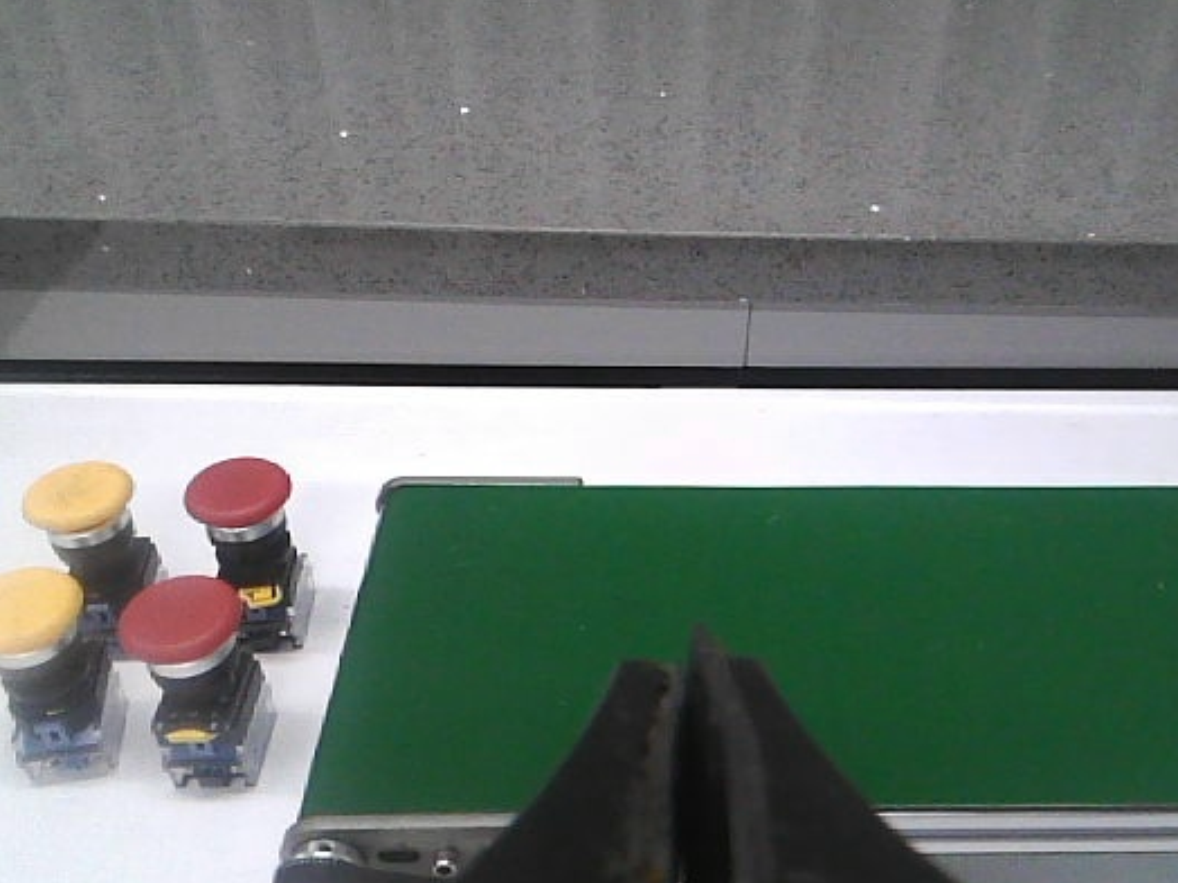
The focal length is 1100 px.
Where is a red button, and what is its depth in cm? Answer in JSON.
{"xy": [239, 493], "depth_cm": 41.7}
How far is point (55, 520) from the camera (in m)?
0.402
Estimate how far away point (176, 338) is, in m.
0.589
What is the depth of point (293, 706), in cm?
43.3
